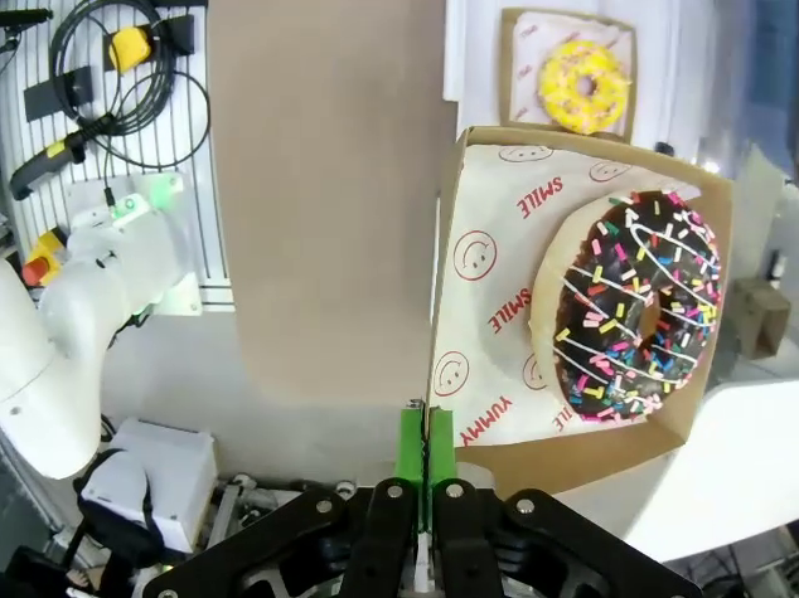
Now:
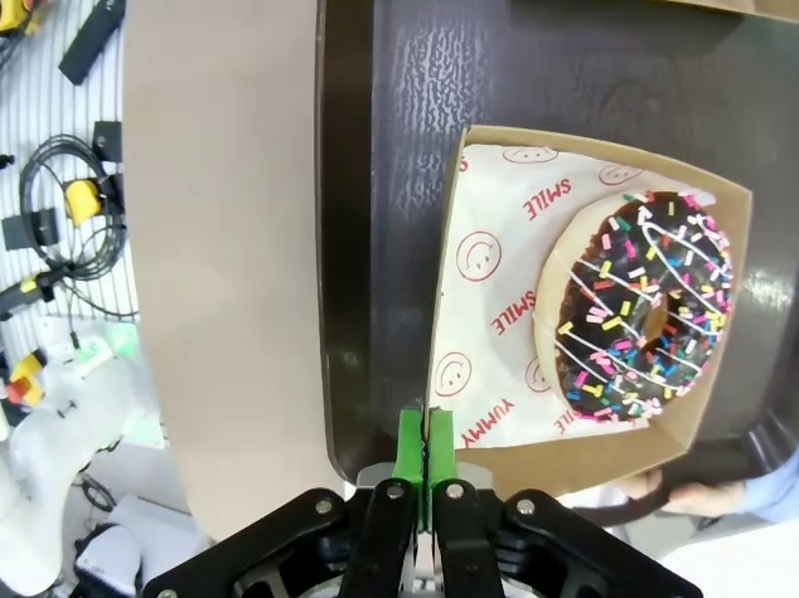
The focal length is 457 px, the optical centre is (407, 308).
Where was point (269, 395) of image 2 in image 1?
[354, 205]
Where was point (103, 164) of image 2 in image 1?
[158, 9]
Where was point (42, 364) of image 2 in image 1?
[62, 240]
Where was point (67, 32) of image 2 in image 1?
out of view
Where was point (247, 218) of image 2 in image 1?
[349, 20]
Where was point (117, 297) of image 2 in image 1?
[159, 148]
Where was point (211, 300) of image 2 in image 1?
[300, 103]
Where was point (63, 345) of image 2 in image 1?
[90, 211]
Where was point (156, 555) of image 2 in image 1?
[164, 478]
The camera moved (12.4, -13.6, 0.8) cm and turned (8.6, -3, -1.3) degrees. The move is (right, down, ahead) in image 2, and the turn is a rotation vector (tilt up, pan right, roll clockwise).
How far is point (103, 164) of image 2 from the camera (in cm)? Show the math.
Same point in image 1: (158, 9)
Lens distortion: too large to triangulate
Depth ~ 53.3 cm
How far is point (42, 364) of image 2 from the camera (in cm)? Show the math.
Same point in image 1: (62, 240)
Lens distortion: too large to triangulate
Depth ~ 65.5 cm
